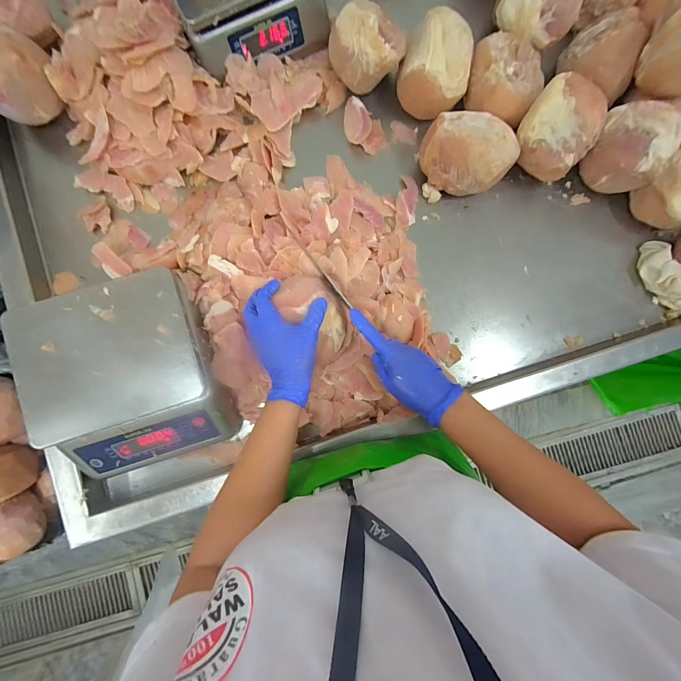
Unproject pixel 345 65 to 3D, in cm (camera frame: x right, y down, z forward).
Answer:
(0.9, -44.9, 52.3)

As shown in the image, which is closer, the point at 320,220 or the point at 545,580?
the point at 545,580

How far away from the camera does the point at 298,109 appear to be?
559 millimetres

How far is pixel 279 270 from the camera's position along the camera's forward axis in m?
0.499

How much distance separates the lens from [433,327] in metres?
0.557

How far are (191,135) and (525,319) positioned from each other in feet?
2.125

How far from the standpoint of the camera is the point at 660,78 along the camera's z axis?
0.500 m

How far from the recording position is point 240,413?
0.514 m

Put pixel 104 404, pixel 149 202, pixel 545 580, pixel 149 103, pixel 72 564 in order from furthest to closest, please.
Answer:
1. pixel 72 564
2. pixel 149 202
3. pixel 149 103
4. pixel 104 404
5. pixel 545 580

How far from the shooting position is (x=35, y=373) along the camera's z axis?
1.336 feet

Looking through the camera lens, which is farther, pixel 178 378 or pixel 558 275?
pixel 558 275

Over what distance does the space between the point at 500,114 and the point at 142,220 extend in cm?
63.0

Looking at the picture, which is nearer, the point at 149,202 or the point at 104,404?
the point at 104,404

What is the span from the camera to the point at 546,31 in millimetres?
547

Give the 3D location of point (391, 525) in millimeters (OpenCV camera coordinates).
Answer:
(38, 138, 238)

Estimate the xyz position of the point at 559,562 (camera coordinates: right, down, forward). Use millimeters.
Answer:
(144, 146, 210)

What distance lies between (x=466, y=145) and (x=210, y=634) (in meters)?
0.622

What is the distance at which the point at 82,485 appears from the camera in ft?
1.540

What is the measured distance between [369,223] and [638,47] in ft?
1.645

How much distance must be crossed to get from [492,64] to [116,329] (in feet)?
2.311

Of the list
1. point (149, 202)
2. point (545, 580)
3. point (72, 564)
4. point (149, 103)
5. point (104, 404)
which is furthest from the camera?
point (72, 564)

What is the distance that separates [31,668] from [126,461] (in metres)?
1.648

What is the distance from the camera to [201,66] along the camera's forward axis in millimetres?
533
